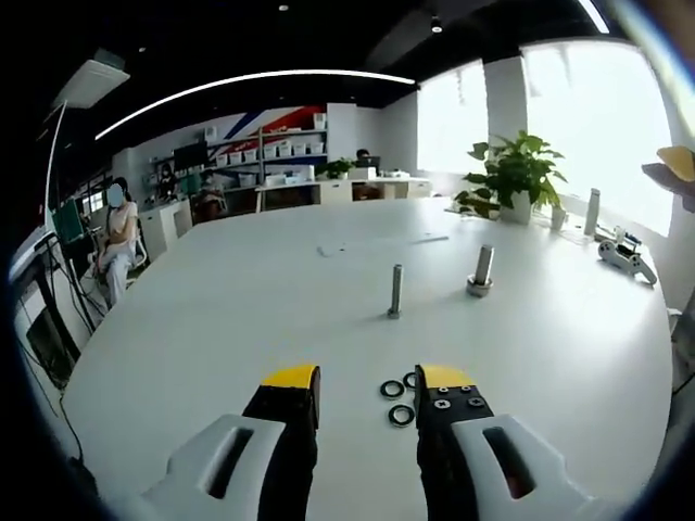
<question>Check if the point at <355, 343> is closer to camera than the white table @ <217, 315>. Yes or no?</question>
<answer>yes</answer>
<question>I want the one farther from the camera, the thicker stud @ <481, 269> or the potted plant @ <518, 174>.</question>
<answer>the potted plant</answer>
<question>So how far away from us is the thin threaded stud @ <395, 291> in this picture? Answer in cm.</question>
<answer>approx. 23.0 centimeters</answer>
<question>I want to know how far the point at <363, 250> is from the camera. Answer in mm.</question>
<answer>approx. 424 millimeters</answer>
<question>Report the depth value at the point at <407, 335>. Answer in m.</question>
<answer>approx. 0.211 meters</answer>
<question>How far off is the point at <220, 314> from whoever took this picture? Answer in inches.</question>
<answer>approx. 9.3 inches</answer>
